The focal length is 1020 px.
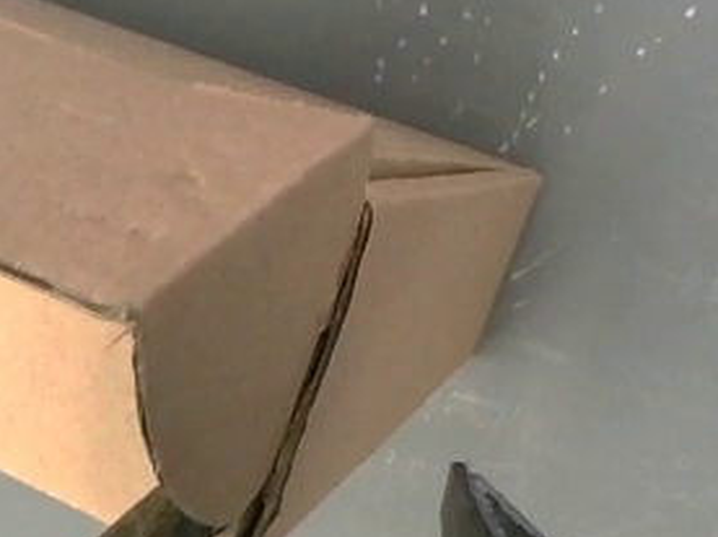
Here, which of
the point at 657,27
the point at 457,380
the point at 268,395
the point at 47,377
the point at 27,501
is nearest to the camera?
the point at 47,377

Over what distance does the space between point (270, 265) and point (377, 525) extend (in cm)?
20.1

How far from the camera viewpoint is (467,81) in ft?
1.03

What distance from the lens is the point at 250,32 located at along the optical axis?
1.090ft

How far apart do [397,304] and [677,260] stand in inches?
4.82

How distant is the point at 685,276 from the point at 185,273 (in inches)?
8.07

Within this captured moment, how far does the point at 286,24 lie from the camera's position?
329 millimetres

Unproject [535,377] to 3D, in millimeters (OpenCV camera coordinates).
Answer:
(54, 34, 313)

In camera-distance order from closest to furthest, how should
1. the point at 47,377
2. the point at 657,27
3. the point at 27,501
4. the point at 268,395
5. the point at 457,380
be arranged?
1. the point at 47,377
2. the point at 268,395
3. the point at 657,27
4. the point at 457,380
5. the point at 27,501

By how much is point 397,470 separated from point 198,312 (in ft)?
0.67

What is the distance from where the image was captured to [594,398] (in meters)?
0.31

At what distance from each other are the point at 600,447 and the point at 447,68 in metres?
0.12

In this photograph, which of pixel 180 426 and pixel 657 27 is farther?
pixel 657 27

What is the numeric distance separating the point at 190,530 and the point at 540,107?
0.21 metres

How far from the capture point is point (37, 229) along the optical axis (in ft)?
0.45

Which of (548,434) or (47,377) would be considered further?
(548,434)

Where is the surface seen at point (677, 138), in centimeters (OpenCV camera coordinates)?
(9.2, -3.7, 29.8)

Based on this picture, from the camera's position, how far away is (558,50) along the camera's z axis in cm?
30.6

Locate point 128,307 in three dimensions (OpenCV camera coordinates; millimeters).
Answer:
(-28, 5, 124)

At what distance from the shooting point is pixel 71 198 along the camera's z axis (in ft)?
0.47

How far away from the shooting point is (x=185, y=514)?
0.13m

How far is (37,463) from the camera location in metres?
0.15

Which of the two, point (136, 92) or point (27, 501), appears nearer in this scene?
point (136, 92)
